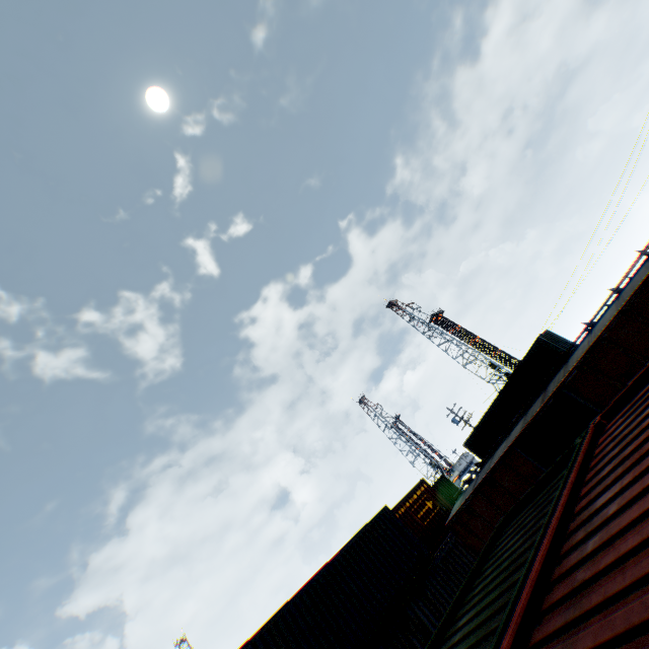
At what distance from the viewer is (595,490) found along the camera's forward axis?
10.1 ft

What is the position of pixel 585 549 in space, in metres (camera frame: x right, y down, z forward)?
(1.95, 1.68, 2.43)

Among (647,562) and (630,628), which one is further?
(647,562)

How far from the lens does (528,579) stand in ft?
8.59

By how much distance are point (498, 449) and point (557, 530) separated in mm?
10411

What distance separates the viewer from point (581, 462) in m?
3.87

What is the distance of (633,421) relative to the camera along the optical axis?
353cm

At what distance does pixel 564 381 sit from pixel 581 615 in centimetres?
909

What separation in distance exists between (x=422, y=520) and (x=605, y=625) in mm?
20550

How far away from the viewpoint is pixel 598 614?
1798 mm

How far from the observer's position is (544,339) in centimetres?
2342

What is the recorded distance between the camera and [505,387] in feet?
85.1

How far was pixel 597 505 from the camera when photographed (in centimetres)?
279

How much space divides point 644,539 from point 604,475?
162 cm

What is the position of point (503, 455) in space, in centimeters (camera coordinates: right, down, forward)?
(603, 443, 1094)

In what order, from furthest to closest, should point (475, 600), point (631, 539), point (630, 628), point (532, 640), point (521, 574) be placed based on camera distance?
point (475, 600) → point (521, 574) → point (532, 640) → point (631, 539) → point (630, 628)

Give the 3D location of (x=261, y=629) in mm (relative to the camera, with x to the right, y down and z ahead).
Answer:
(-2234, 10741, 11438)

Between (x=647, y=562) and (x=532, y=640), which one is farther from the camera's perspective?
(x=532, y=640)

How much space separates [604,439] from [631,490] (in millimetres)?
2091

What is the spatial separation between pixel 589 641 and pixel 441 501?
863 inches

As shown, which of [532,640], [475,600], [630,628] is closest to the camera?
[630,628]

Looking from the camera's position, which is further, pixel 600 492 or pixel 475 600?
pixel 475 600

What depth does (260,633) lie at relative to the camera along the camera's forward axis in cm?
1134
